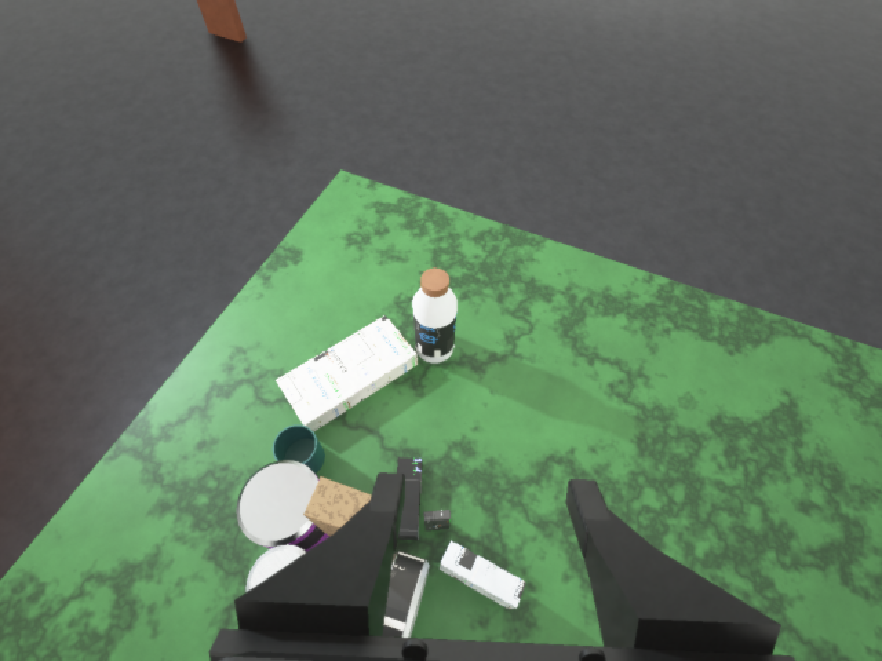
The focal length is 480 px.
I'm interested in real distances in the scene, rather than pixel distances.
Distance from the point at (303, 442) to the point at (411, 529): 16.1 cm
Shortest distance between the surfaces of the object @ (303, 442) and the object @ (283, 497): 1.0 cm
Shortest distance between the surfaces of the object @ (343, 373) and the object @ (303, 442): 0.6 cm
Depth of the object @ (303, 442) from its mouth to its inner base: 4.2 cm
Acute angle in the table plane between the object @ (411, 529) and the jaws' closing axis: 90°
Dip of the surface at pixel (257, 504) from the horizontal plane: 0°
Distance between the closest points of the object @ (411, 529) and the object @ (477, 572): 3.3 cm
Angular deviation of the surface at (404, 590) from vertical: 75°
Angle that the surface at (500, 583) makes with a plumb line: 90°
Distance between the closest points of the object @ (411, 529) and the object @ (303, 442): 8.6 cm
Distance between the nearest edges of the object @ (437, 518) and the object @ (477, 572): 1.9 cm
